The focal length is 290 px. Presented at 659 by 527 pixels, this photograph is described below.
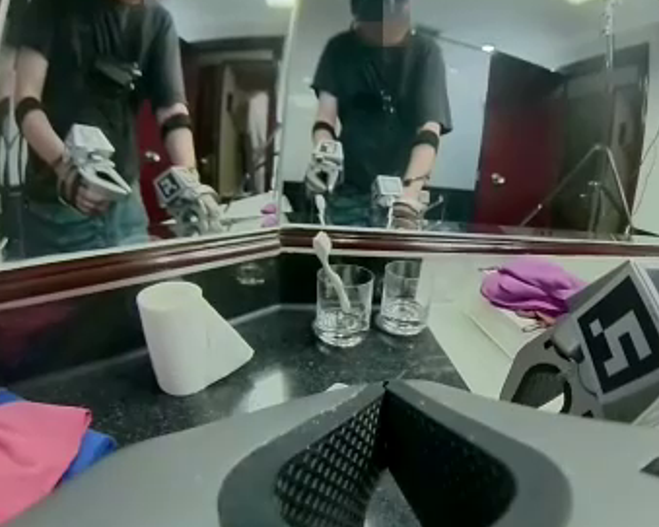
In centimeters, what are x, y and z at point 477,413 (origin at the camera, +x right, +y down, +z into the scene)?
(4.4, 4.8, 7.9)

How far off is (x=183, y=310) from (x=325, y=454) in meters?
0.245

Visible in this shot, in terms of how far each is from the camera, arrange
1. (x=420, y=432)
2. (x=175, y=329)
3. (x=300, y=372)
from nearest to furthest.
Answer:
1. (x=420, y=432)
2. (x=175, y=329)
3. (x=300, y=372)

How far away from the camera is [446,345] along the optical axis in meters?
0.393

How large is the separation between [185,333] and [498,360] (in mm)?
378

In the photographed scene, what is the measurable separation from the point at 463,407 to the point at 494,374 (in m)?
0.306

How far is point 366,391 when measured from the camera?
0.339 feet

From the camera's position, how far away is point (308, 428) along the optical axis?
81 millimetres

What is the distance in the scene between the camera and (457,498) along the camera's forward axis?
2.63 inches

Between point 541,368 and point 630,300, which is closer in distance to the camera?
point 630,300

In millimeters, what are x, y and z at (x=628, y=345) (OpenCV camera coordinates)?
(153, 49, 104)

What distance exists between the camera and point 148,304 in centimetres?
26.9

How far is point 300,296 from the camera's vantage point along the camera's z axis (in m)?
0.489

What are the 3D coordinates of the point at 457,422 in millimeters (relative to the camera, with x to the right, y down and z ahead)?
(35, 47, 75)

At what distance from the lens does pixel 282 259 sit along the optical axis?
46.5 centimetres

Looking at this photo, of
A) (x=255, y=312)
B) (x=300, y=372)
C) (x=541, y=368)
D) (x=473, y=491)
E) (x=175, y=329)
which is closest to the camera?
(x=473, y=491)

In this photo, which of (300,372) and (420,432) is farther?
(300,372)

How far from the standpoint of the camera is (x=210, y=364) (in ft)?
1.019

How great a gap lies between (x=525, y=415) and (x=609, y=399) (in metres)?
0.108

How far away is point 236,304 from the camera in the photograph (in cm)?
43.7

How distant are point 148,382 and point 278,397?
0.490ft

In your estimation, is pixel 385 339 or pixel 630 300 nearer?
pixel 630 300

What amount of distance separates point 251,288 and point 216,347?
0.144m
